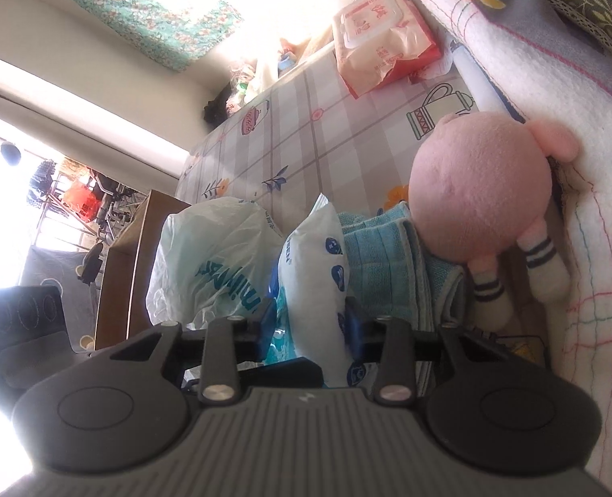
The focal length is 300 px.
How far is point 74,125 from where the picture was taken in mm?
1260

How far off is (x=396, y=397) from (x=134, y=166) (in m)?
1.973

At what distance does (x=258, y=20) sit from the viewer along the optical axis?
1.367 metres

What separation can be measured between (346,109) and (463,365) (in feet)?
1.191

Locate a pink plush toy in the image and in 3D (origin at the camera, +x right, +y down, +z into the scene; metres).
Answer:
(479, 190), at (0.091, -0.030, 0.137)

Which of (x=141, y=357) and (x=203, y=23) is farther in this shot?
(x=203, y=23)

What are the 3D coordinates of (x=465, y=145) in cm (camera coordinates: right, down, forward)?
(8.7, -5.6, 14.1)

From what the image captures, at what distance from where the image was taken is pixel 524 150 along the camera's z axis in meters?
0.122

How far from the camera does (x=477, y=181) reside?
137mm

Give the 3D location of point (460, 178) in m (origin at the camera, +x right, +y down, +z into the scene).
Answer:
(0.084, -0.037, 0.144)

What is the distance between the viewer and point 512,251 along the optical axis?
18.1 cm

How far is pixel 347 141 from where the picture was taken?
343 mm

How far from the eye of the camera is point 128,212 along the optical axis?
190.4cm

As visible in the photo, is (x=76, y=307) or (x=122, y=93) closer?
(x=122, y=93)

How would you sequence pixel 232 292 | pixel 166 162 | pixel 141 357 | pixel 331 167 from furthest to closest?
pixel 166 162 > pixel 331 167 > pixel 232 292 > pixel 141 357

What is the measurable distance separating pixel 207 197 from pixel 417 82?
428 millimetres

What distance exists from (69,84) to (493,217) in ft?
6.068

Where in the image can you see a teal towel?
(387,263)

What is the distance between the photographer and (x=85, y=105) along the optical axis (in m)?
1.161
